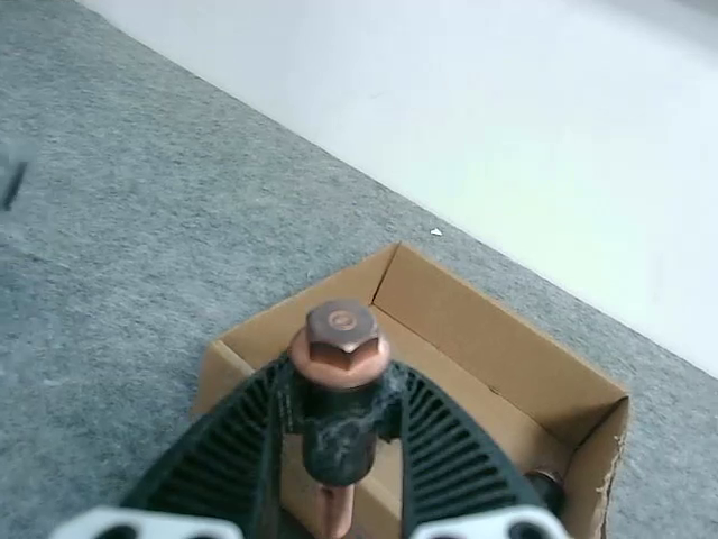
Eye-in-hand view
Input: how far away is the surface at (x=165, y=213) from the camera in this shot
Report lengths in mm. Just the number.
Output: 346
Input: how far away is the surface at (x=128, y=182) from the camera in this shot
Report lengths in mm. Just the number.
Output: 362
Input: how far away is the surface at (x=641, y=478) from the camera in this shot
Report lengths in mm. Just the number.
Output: 291
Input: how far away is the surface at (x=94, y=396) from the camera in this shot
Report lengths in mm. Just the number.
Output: 222
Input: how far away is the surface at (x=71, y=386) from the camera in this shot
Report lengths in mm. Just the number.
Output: 222
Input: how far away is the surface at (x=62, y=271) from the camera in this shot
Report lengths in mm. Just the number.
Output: 274
